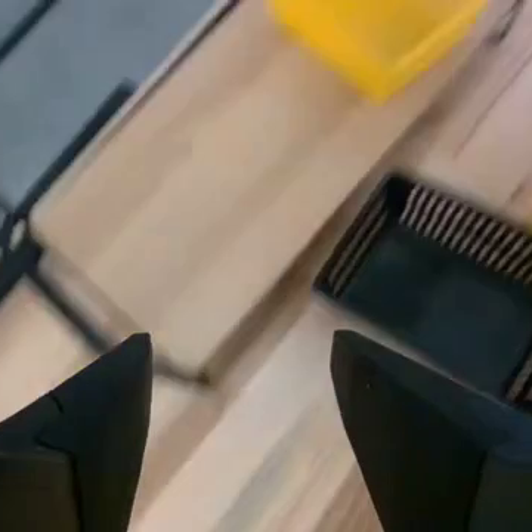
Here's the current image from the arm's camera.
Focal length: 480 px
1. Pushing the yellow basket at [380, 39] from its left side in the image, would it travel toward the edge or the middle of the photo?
the edge
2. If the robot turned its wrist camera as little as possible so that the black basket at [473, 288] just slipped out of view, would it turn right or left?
left
